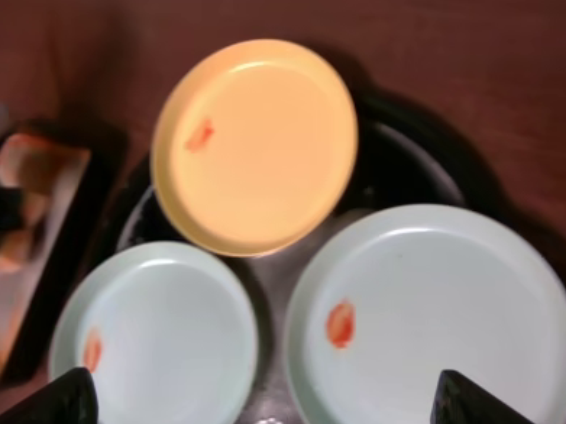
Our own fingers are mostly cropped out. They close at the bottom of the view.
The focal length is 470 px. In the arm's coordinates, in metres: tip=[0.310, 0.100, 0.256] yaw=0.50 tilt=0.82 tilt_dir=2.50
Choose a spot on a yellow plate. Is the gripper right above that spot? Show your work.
Yellow plate: at (255, 133)
Going straight down, the gripper lands at: (411, 391)
Gap right in the image ≈ -0.110 m
Gap up in the image ≈ 0.212 m
Image right, in the arm's axes = (cos(yaw), sin(yaw)) = (cos(0.50), sin(0.50)) = (0.878, 0.479)
Image up, in the arm's axes = (-sin(yaw), cos(yaw)) = (-0.479, 0.878)
Move = gap right · image right + gap up · image up = -0.110 · (0.878, 0.479) + 0.212 · (-0.479, 0.878) = (-0.198, 0.133) m
Goal = tip + move = (0.310, 0.100) + (-0.198, 0.133) = (0.112, 0.233) m
Distance to move = √((-0.198)² + 0.133²) = 0.239 m
Lined up (within 0.02 m)? 0.239 ≥ 0.02, so no
